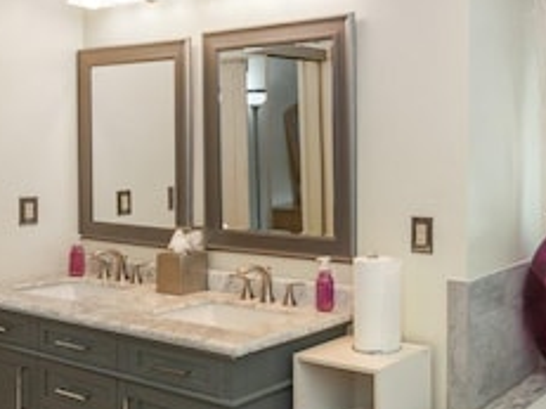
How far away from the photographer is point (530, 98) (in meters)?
2.54

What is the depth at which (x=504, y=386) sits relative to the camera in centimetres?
241

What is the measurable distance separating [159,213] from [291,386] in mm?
1132

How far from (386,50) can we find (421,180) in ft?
1.54

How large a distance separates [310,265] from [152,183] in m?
0.89

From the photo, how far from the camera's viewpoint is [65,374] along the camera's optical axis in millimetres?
2655

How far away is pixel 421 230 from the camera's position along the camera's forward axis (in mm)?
2317

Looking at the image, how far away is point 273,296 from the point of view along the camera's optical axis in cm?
273

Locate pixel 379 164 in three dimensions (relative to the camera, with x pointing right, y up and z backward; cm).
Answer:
(38, 14, -244)

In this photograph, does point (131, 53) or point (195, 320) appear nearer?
point (195, 320)

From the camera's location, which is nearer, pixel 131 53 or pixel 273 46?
pixel 273 46

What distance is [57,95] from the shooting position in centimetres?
338

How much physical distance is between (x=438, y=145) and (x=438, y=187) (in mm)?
140

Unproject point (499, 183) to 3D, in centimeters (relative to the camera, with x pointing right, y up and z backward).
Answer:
(79, 7, -237)

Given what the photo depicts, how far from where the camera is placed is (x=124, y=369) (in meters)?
2.46

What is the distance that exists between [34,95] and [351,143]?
5.06ft

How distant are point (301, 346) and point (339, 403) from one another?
0.77 ft

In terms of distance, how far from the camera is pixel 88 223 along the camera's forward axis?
3452 millimetres

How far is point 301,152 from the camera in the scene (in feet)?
8.64

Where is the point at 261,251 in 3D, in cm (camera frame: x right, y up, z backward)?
(-3, -18, -280)
